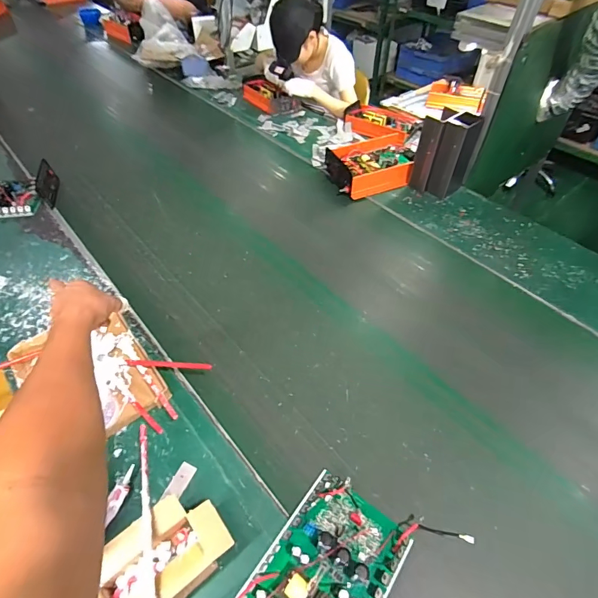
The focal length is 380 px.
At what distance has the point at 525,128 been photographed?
1279 mm

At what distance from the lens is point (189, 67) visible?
5.919ft

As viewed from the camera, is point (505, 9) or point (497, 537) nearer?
point (497, 537)

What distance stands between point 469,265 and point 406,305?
220 mm

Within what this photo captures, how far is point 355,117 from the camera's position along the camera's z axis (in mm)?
1525

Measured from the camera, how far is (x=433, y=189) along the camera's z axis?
1212 mm

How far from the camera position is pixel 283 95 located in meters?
1.609

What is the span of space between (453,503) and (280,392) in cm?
38.2

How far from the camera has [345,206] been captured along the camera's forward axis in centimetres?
124.8

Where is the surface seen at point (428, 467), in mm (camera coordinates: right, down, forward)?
(246, 319, 721)

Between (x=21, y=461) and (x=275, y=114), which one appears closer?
(x=21, y=461)

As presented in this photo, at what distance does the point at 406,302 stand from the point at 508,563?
70.3cm

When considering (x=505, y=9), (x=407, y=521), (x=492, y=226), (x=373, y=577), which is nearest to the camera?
(x=373, y=577)

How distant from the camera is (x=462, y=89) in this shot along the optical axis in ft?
4.982

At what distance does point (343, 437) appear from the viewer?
2.466ft

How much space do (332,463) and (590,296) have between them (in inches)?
31.55

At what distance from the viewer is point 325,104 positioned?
61.37 inches

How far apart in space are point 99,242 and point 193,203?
0.326 metres

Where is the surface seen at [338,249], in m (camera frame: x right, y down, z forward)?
(0.131, -0.166, 1.267)

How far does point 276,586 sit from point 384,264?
89.8cm

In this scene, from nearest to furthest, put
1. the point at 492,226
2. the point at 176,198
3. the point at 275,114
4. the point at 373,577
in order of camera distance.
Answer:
the point at 373,577
the point at 492,226
the point at 176,198
the point at 275,114

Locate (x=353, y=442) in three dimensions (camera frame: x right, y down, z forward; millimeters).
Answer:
(106, 281, 745)

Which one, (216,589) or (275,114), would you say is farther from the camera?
(275,114)
